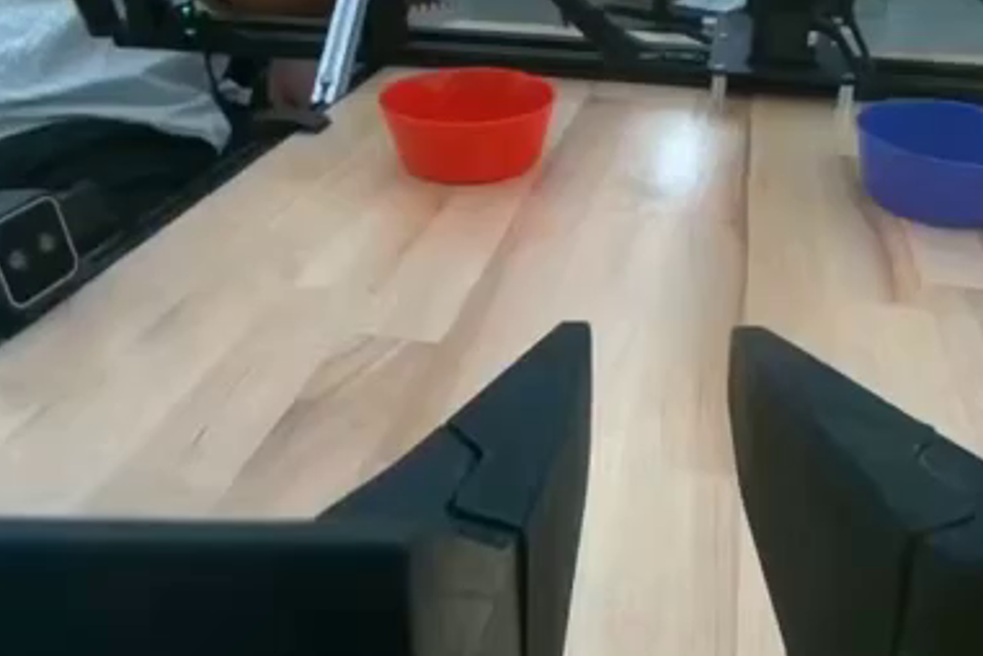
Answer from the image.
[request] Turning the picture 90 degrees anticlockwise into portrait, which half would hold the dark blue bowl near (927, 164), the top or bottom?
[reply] top
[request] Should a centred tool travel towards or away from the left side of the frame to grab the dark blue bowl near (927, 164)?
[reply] away from
